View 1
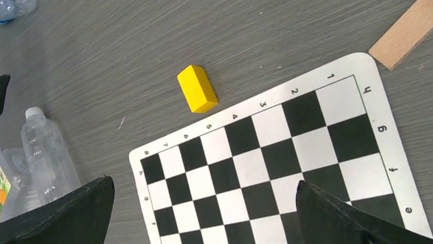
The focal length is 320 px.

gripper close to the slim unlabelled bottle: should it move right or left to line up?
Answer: left
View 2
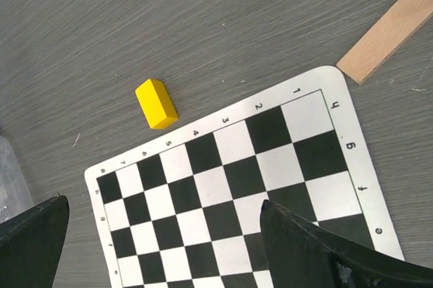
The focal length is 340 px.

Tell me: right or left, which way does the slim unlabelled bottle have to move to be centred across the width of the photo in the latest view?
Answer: right
